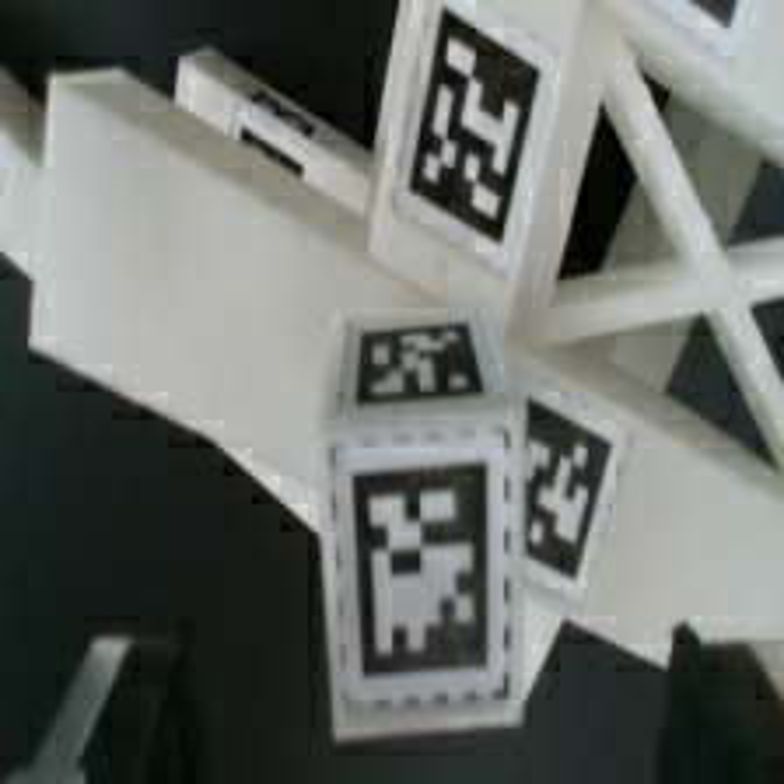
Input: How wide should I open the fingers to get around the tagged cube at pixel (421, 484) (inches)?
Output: 1.1
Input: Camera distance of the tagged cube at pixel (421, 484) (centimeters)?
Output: 8.0
